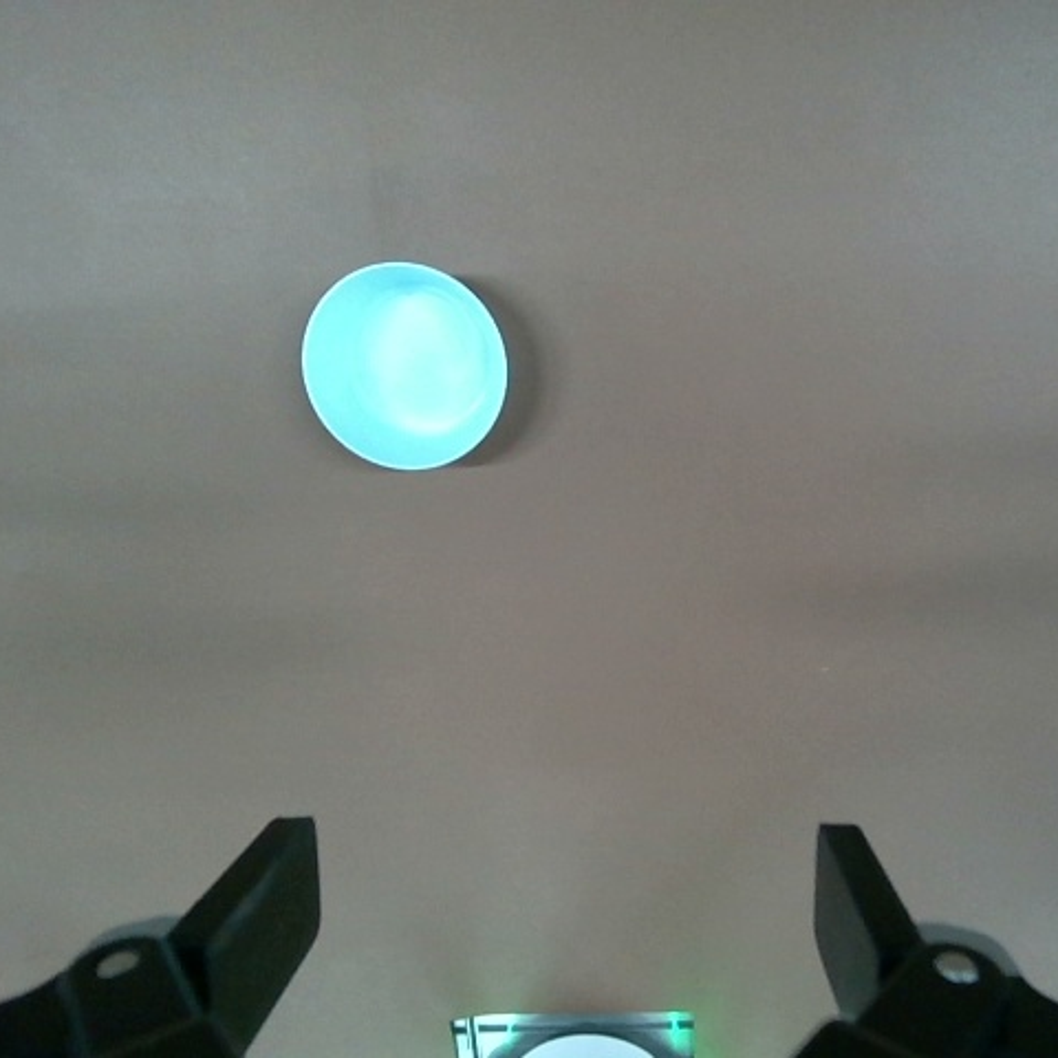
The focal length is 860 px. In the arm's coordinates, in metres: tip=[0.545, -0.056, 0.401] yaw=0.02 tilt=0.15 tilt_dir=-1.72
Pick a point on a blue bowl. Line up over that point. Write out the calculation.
Blue bowl: pixel (402, 347)
Where the gripper would land: (624, 459)
Gap right in the image ≈ -0.137 m
Gap up in the image ≈ 0.075 m
Image right, in the arm's axes = (cos(yaw), sin(yaw)) = (cos(0.02), sin(0.02)) = (1.000, 0.020)
Image up, in the arm's axes = (-sin(yaw), cos(yaw)) = (-0.020, 1.000)
Move = gap right × image right + gap up × image up = -0.137 × (1.000, 0.020) + 0.075 × (-0.020, 1.000) = (-0.139, 0.072) m
Goal = tip + move = (0.545, -0.056) + (-0.139, 0.072) = (0.406, 0.016) m
Length of the move = √((-0.139)² + 0.072²) = 0.157 m
Already lined up (within 0.02 m)? 0.157 ≥ 0.02, so no
